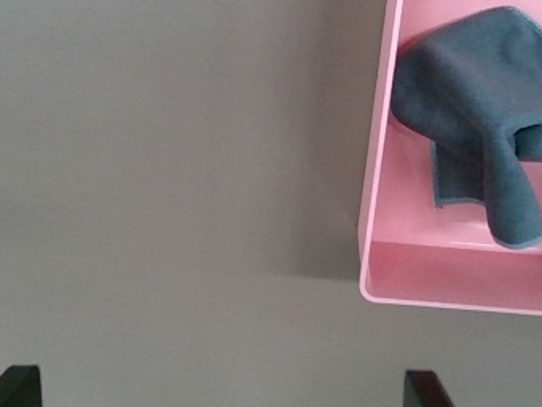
**Question:** From where the camera stands, is the surface at (531, 47) or the surface at (56, 356) closer?
**Answer:** the surface at (531, 47)

**Question:** distance from the surface at (531, 47) to the surface at (357, 59)?
**Answer:** 0.144 meters

**Question:** Depth of the surface at (305, 222) from the viewer?
**Answer:** 0.578 meters

**Question:** Find the depth of the surface at (517, 257).
**Answer:** 0.575 meters

